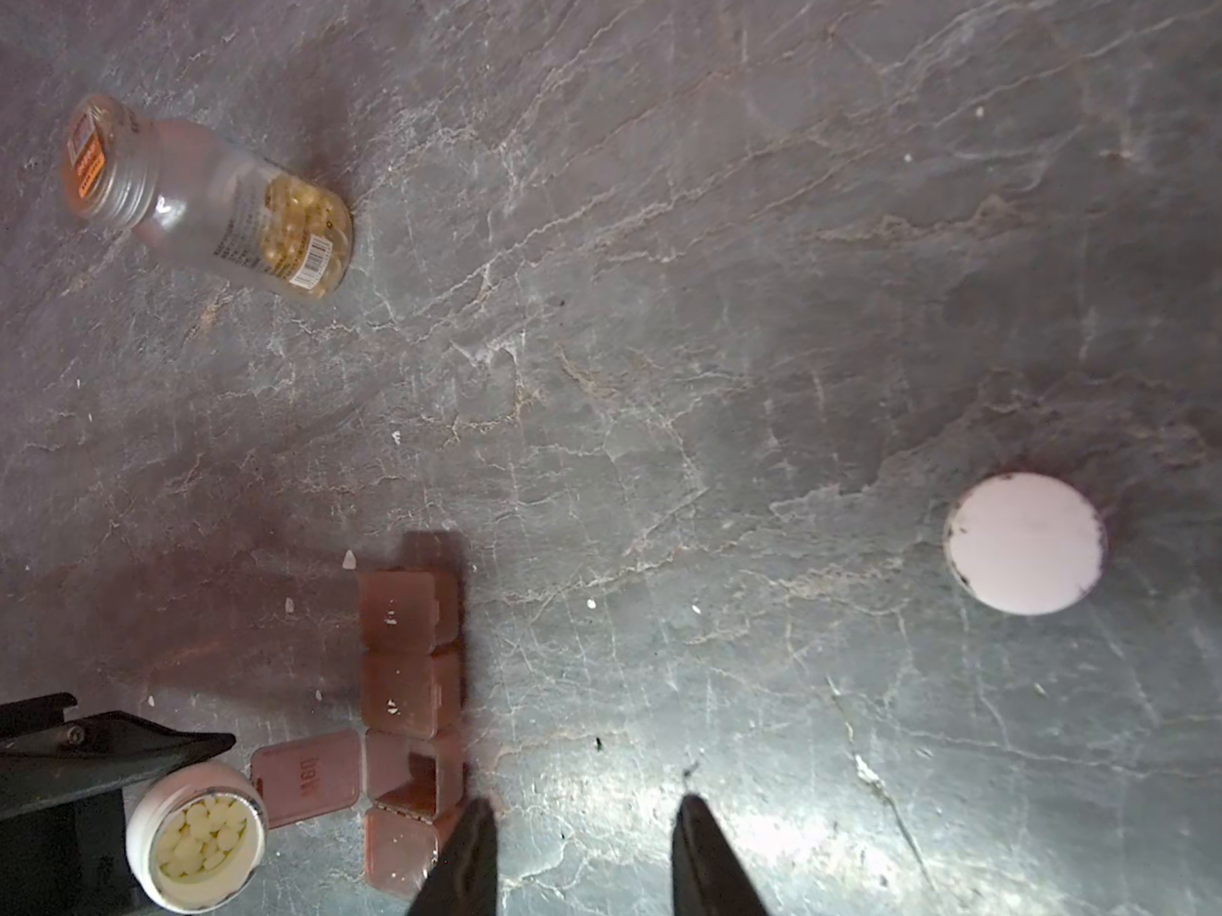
The breadth of the jar seen at <225, 215> is about 48 millimeters.
The nearer to the camera, of the round white cap seen at <1025, 538> and the jar seen at <225, 215>, is the round white cap.
